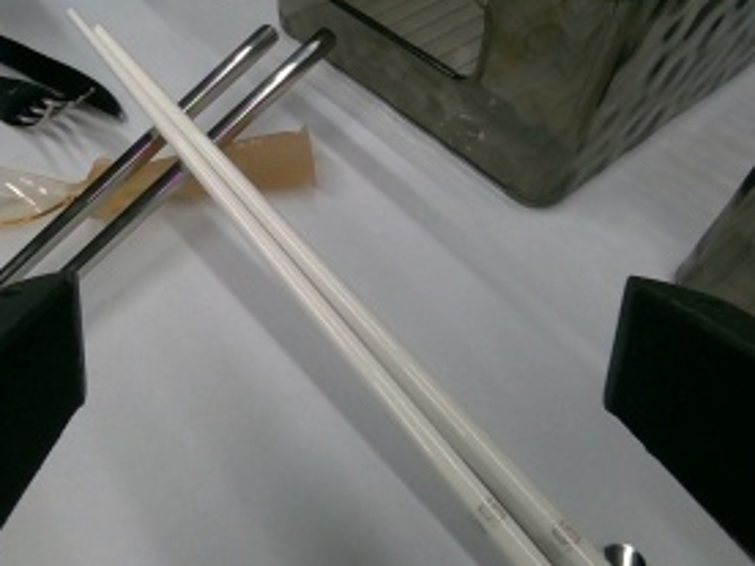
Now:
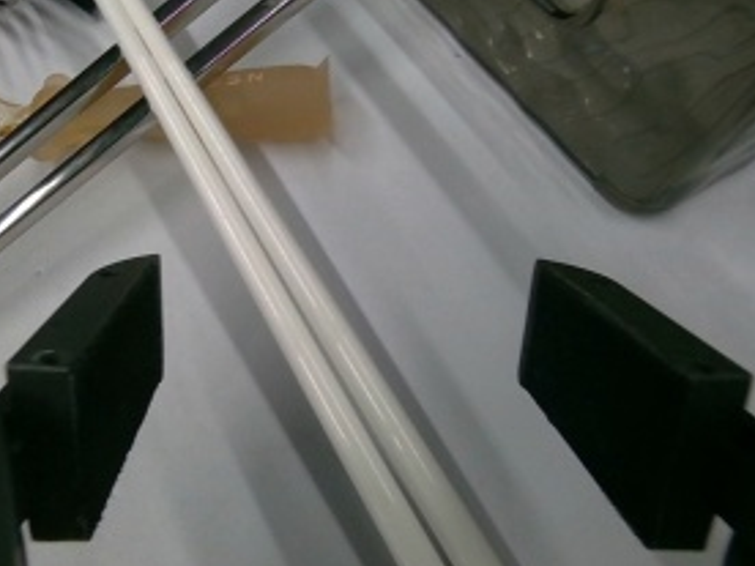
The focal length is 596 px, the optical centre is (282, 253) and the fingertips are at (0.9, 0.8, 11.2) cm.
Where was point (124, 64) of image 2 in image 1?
[158, 141]
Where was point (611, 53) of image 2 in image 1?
[496, 100]
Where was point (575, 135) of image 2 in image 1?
[487, 161]
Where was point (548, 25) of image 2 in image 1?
[452, 86]
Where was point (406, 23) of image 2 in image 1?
[355, 102]
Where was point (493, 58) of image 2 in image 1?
[424, 119]
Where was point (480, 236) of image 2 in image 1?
[433, 236]
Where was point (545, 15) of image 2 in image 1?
[449, 79]
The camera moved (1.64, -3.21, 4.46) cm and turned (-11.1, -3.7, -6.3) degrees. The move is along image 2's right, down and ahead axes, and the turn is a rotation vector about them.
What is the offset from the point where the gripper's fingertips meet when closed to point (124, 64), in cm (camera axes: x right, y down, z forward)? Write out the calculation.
Match in image 1: (158, 141)
Lens distortion: small
Without the rotation = (158, 141) rotated by (11.1, 3.7, 6.3) degrees = (212, 6)
Parallax in x = 212 − 124 = 88 px
Pixels from centre = 212 − 282 = -70 px
Depth = (focal length × move right − pixels from centre × move ahead) ÷ parallax = (596 × 1.64 − (-70) × 4.46) ÷ 88 = (977.44 − (-312.2)) ÷ 88 = 1289.64 ÷ 88 = 14.7 cm
Right of the camera = (x − centre x) × depth ÷ focal length = (124 − 282) × 14.7 ÷ 596 = -3.9 cm
Down from the camera = (y − centre y) × depth ÷ focal length = (64 − 253) × 14.7 ÷ 596 = -4.7 cm
Offset = (right, down, depth) − fingertips = (-3.9, -4.7, 14.7) − (0.9, 0.8, 11.2) = (-4.8, -5.5, 3.5) cm
Between the fingers? no
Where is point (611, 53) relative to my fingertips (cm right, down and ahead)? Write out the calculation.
Match in image 1: (496, 100)
Lens distortion: small
Without the rotation = (496, 100) rotated by (11.1, 3.7, 6.3) degrees = (581, -7)
Parallax in y = -7 − 53 = -60 px
Pixels from centre = -7 − 253 = -260 px
Depth = (focal length × move down − pixels from centre × move ahead) ÷ parallax = (596 × (-3.21) − (-260) × 4.46) ÷ (-60) = (-1913.16 − (-1159.6)) ÷ (-60) = -753.56 ÷ (-60) = 12.6 cm
Right of the camera = (x − centre x) × depth ÷ focal length = (611 − 282) × 12.6 ÷ 596 = 7.0 cm
Down from the camera = (y − centre y) × depth ÷ focal length = (53 − 253) × 12.6 ÷ 596 = -4.2 cm
Offset = (right, down, depth) − fingertips = (7.0, -4.2, 12.6) − (0.9, 0.8, 11.2) = (6.1, -5.0, 1.4) cm
Between the fingers? no
